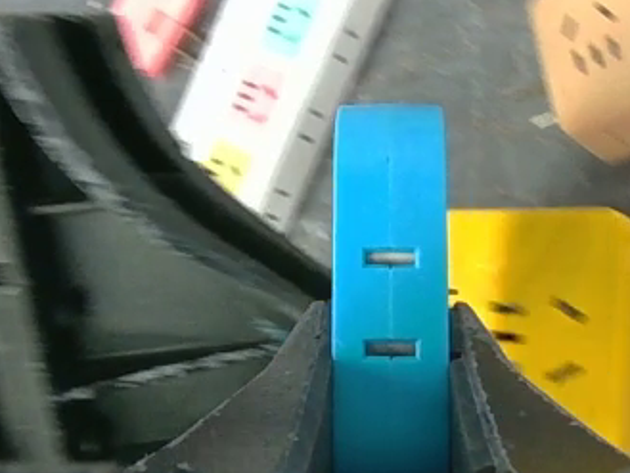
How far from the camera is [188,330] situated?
18.3 cm

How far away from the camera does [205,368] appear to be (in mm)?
181

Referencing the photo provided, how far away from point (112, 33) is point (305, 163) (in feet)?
0.69

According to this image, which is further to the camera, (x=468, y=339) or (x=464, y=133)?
(x=464, y=133)

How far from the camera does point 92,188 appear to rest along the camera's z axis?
16.5 cm

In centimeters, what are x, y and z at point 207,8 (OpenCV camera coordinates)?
(-6.1, -13.4, 49.2)

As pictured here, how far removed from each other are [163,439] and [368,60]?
0.881 feet

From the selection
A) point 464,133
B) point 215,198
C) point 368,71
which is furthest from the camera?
point 368,71

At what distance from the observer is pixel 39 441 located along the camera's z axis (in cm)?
17.6

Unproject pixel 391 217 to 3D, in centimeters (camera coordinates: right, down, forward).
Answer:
(1.1, -0.3, 11.7)

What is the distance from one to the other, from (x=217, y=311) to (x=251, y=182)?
0.23 m

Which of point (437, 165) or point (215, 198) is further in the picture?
point (215, 198)

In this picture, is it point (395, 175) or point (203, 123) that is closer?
point (395, 175)

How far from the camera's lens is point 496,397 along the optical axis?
0.10 m

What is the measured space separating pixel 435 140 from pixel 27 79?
8.2cm

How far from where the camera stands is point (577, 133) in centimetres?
28.6

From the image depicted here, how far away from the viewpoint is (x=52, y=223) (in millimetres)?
174

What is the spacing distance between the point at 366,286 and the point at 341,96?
0.30 meters

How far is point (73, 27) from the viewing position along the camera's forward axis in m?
0.19

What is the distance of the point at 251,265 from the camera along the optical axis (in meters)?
0.18

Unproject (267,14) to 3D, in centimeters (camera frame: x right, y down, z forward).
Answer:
(-2.3, -11.1, 41.6)

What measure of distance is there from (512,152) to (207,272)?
0.21m

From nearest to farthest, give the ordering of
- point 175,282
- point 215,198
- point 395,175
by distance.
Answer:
point 395,175
point 175,282
point 215,198
